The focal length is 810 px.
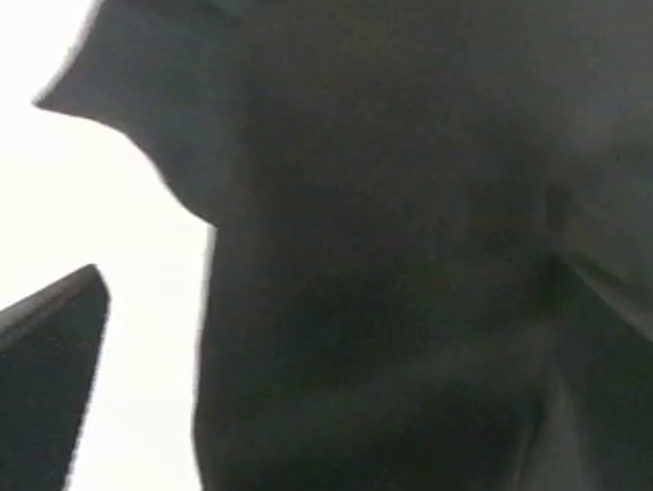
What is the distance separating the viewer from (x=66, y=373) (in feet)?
0.434

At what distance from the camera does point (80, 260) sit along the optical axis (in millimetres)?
357

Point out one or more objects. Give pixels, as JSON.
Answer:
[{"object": "trousers", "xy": [396, 289]}]

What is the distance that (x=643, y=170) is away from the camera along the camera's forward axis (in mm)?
188

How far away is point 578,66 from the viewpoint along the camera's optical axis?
7.33 inches

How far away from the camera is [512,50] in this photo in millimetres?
188

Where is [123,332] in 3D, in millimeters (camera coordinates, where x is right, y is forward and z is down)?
(-88, 358, 37)

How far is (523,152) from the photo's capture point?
0.622 feet

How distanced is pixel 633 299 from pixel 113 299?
10.89 inches

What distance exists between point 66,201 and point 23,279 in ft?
0.142

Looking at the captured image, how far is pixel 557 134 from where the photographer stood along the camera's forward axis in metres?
0.188

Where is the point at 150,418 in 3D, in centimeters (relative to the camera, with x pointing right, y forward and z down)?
(-7.7, 36.3, 7.5)

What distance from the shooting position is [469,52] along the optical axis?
189 mm
